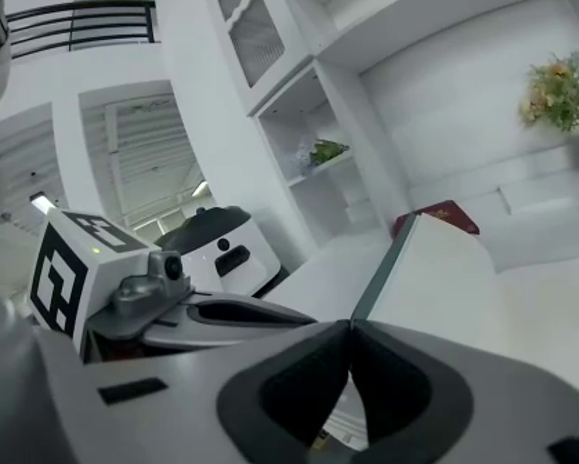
Q: Tell me the distance from the camera to the point at (213, 73). No need to be exact.
A: 1.07m
Q: How do the point at (217, 115) and the point at (353, 90) compare, which is closer to the camera?
A: The point at (353, 90)
Q: distance from camera to the point at (444, 136)? No need to be exact.
A: 0.46m
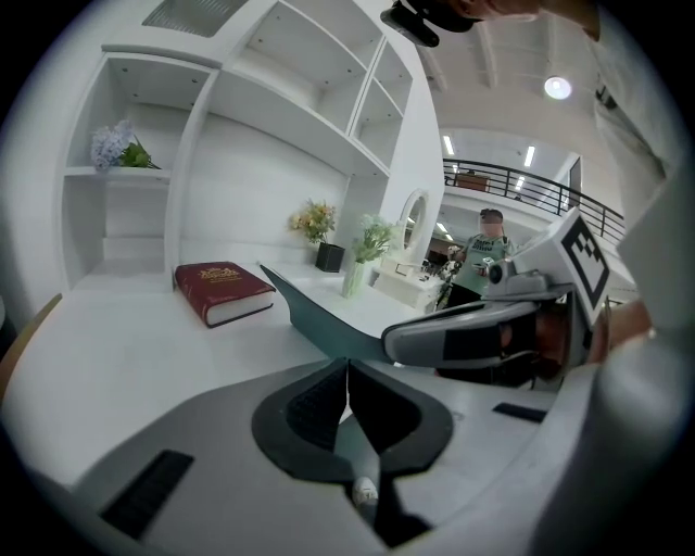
Q: Tell me the distance from the camera to the red book @ (223, 291). No need to be exact.
A: 0.28m
Q: How do the point at (420, 206) and the point at (310, 176) compare, which is closer to the camera?
A: The point at (310, 176)
Q: distance from camera to the point at (393, 231)? No need to be exact.
A: 0.43m
